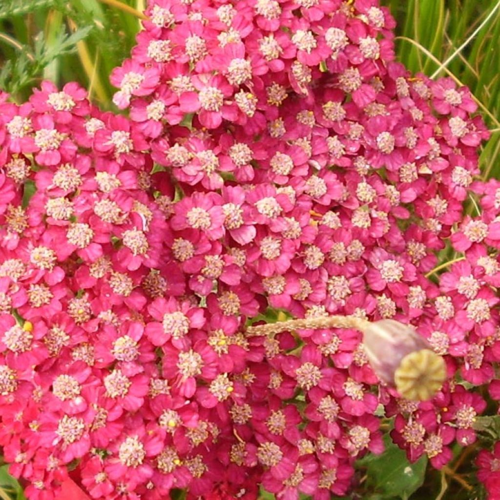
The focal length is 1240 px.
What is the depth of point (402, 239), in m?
0.206
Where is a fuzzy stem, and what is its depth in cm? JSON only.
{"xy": [309, 324], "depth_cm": 17.0}
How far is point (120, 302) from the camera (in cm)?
18.1
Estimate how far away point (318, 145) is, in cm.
20.3
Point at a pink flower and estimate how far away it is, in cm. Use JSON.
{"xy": [60, 101], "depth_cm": 18.8}
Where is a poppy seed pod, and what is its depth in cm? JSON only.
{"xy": [404, 359], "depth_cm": 14.7}
